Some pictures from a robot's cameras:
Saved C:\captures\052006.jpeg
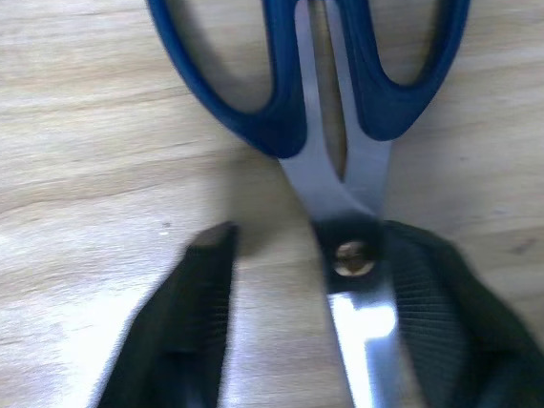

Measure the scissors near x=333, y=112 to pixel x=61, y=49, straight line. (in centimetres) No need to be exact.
7 cm

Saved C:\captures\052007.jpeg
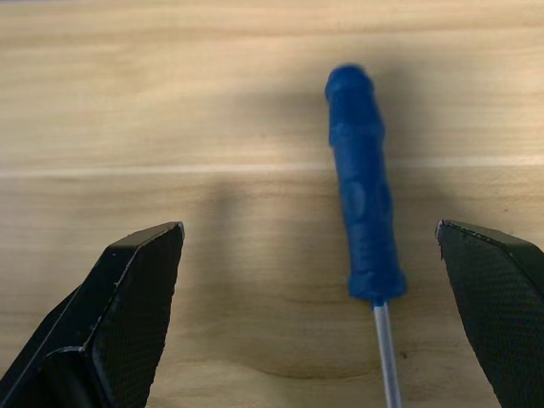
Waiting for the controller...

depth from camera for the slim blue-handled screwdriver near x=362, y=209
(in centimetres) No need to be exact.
12 cm

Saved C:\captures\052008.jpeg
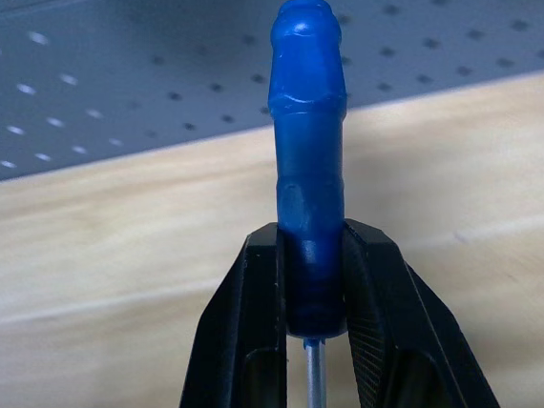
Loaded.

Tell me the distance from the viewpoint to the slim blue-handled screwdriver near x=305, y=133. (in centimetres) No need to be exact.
9 cm

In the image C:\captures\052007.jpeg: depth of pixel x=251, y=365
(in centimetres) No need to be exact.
12 cm

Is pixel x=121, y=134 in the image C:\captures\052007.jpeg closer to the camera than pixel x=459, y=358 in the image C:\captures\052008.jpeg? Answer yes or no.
no

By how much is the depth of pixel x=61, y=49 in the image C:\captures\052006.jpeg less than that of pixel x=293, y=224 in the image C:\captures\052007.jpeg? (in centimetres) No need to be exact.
4 cm

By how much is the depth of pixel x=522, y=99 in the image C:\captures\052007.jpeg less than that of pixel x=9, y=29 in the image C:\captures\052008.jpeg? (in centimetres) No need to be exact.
3 cm

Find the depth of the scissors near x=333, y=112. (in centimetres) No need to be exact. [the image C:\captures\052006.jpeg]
10 cm

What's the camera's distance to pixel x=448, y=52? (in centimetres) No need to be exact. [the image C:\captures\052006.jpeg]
10 cm

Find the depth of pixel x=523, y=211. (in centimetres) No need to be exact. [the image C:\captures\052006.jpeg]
11 cm

